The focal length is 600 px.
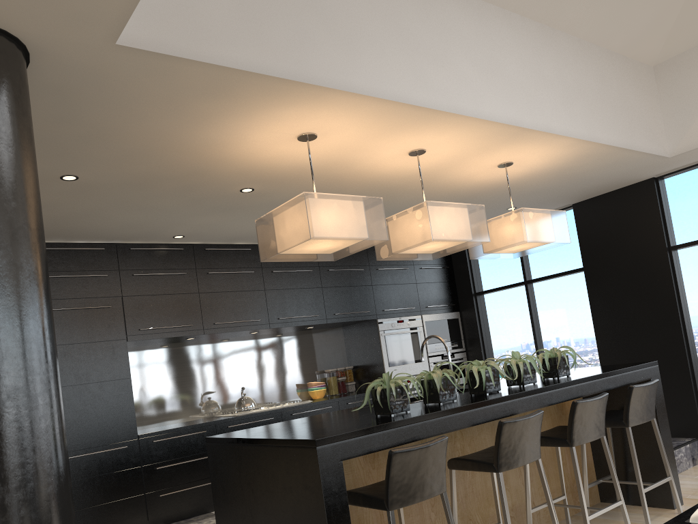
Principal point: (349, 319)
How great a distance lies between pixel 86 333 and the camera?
507 centimetres

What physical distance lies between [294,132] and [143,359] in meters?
3.41

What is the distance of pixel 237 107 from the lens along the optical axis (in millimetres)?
3050

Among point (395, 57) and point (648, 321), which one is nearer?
point (395, 57)

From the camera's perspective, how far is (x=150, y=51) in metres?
2.44

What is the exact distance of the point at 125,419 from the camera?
5.15 metres

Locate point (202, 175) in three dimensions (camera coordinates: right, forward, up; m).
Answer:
(-0.96, 3.95, 0.95)

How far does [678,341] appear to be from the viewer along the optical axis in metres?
5.73

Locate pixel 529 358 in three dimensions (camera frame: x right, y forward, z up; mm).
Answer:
(1179, 3936, -254)

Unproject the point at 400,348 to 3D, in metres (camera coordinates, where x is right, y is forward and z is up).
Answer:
(0.61, 7.15, -0.35)

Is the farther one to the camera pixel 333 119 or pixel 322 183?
pixel 322 183

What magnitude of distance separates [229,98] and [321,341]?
459 cm

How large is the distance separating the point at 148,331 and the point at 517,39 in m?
3.78

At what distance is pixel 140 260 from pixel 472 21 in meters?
3.40

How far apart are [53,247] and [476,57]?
3.64 meters

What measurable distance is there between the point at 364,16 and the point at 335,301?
3762mm

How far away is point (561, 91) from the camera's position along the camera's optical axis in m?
4.28

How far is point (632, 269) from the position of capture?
6.03 m

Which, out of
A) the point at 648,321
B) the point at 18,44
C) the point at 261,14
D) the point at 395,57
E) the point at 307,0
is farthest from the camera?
the point at 648,321

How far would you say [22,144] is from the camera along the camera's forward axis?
219 centimetres

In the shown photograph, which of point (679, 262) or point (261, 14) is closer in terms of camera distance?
point (261, 14)

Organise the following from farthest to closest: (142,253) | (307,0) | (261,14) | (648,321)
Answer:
(648,321) → (142,253) → (307,0) → (261,14)

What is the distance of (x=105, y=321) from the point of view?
5.17m
